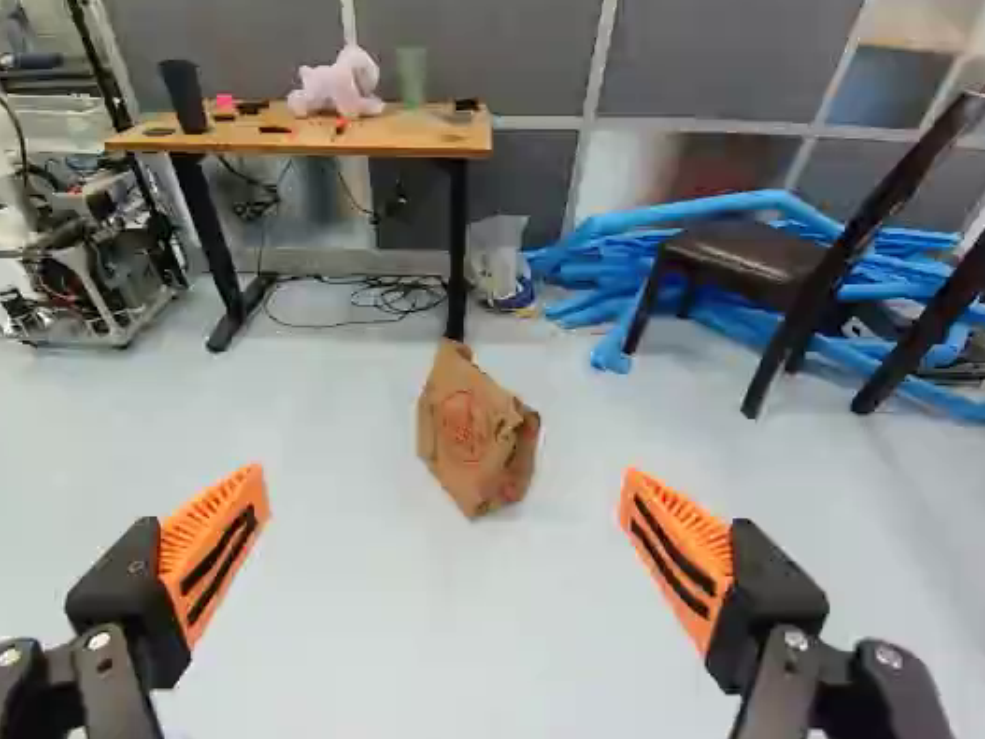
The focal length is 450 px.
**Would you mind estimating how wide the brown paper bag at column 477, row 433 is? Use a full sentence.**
The brown paper bag at column 477, row 433 measures 36.6 cm across.

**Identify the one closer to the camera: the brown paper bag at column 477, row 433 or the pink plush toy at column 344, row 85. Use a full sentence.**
In the depth comparison of the brown paper bag at column 477, row 433 and the pink plush toy at column 344, row 85, the closer one is the brown paper bag.

